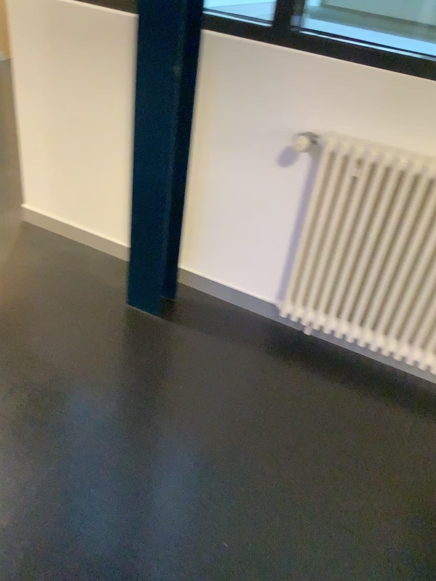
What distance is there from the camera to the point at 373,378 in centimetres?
198

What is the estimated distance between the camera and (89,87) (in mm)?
2100

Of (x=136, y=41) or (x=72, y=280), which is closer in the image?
(x=136, y=41)

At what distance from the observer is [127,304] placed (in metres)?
2.13

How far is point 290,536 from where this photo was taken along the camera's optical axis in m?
1.42

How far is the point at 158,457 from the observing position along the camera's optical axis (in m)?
1.57

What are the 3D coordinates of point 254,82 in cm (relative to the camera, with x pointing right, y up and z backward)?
(13, 73, -176)

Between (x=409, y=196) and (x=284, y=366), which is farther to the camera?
(x=284, y=366)

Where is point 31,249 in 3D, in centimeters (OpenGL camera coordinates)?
(-89, 20, -242)

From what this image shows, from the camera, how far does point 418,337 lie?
1858 millimetres

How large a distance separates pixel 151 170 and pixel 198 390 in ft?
2.66

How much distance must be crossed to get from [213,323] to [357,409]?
67 centimetres

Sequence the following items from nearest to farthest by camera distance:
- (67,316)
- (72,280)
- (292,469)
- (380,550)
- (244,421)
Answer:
(380,550)
(292,469)
(244,421)
(67,316)
(72,280)

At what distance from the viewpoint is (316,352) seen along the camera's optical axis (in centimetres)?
208

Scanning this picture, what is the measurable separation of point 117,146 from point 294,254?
0.90 m

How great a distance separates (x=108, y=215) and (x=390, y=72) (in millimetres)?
1393

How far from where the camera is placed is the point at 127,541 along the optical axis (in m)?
1.35

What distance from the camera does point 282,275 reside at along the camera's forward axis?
210 cm

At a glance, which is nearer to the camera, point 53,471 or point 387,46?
point 53,471

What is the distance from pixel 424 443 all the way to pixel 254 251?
96 centimetres

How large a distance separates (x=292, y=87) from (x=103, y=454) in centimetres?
134

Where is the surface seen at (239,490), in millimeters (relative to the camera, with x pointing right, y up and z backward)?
(64, -591, -1512)

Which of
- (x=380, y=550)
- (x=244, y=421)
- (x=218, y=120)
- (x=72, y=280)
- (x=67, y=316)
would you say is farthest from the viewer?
(x=72, y=280)
